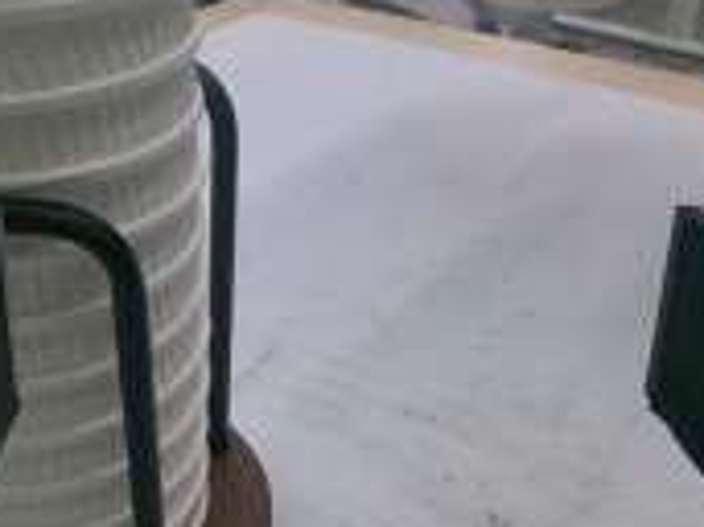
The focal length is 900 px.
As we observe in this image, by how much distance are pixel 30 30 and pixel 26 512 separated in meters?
0.11

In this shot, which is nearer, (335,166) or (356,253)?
(356,253)

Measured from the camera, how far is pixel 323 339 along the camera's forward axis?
13.17 inches

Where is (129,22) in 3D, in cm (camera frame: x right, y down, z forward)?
(-3.8, -4.1, 14.9)

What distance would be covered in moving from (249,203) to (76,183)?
0.27 m

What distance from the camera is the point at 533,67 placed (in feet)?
2.04

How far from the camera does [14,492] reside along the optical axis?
184 mm

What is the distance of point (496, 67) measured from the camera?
615mm

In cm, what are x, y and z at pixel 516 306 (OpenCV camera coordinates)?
(6.4, 1.7, 36.5)

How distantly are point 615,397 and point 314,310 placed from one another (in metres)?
0.11

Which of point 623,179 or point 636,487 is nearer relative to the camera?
point 636,487

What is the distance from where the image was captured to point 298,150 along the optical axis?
0.47 m

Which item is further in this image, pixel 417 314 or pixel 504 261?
pixel 504 261

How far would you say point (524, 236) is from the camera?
1.358 feet

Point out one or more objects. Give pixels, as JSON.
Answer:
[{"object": "black wire holder", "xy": [142, 438]}]

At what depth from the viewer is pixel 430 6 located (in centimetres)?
213.8

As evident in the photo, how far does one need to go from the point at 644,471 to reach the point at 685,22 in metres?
2.80

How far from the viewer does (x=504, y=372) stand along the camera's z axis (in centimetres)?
32.6
